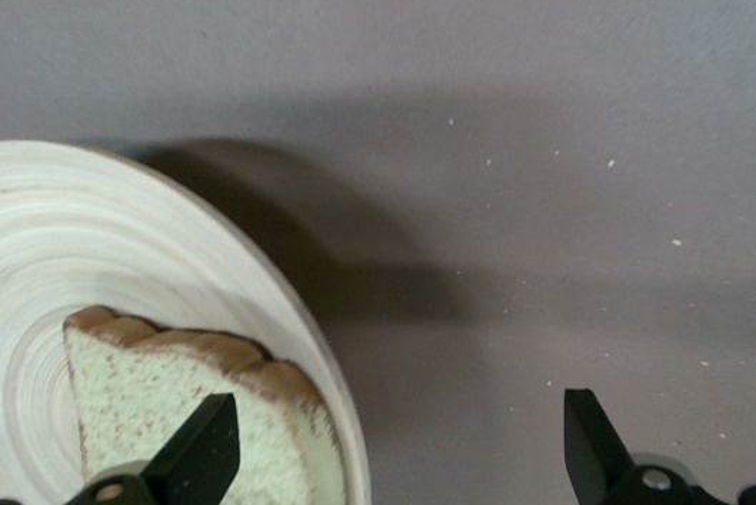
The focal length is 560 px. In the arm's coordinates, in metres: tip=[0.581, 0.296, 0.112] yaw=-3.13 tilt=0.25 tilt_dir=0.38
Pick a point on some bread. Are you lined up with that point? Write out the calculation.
Bread: at (140, 376)
Where the gripper would land: (466, 277)
Offset right in the image ≈ -0.124 m
Offset up in the image ≈ -0.026 m
Image right, in the arm's axes = (cos(yaw), sin(yaw)) = (cos(-3.13), sin(-3.13)) = (-1.000, -0.012)
Image up, in the arm's axes = (-sin(yaw), cos(yaw)) = (0.012, -1.000)
Move = offset right × image right + offset up × image up = -0.124 × (-1.000, -0.012) + (-0.026) × (0.012, -1.000) = (0.124, 0.027) m
Goal = tip + move = (0.581, 0.296) + (0.124, 0.027) = (0.705, 0.323) m
Length of the move = √(0.124² + 0.027²) = 0.127 m
Lined up (within 0.02 m)? 0.127 ≥ 0.02, so no
